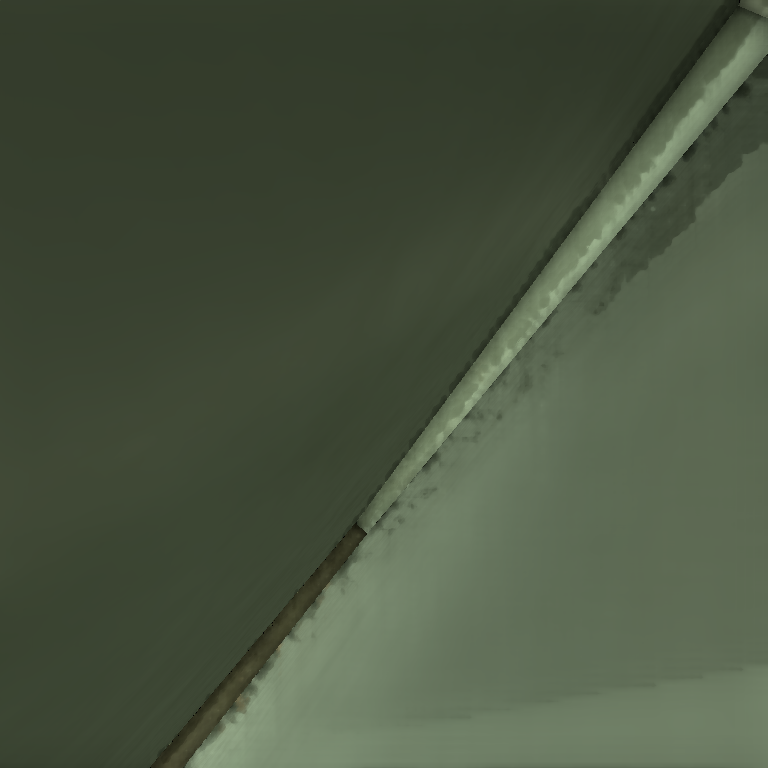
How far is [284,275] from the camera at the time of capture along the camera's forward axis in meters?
0.120

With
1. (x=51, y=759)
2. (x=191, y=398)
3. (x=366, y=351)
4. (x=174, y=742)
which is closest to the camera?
(x=191, y=398)

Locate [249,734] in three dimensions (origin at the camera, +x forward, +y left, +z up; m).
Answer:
(0.299, 0.108, -0.281)

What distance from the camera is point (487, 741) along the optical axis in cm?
5.1

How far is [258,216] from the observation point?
0.095 m

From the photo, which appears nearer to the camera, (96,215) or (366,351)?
(96,215)

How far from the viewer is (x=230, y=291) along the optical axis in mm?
105

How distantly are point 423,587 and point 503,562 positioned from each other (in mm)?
63

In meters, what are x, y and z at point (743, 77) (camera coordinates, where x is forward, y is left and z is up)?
(0.754, -0.724, 0.617)

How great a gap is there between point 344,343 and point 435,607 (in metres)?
0.131

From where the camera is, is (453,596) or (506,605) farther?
(453,596)

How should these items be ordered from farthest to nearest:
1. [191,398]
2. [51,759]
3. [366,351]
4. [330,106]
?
[51,759] → [366,351] → [191,398] → [330,106]

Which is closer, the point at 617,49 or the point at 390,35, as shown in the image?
the point at 390,35

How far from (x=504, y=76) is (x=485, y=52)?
0.028 meters

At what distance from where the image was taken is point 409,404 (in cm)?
61.5

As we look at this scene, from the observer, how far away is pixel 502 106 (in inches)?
6.63

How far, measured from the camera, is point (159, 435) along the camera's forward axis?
0.398ft

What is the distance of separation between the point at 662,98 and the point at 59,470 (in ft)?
3.368

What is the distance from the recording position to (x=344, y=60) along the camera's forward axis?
0.086m

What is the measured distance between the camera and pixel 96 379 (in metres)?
0.088

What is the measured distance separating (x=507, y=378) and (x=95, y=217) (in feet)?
2.230

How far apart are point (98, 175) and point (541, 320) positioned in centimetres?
126.5

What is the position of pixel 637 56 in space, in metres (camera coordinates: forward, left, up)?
(0.318, -0.215, 0.278)
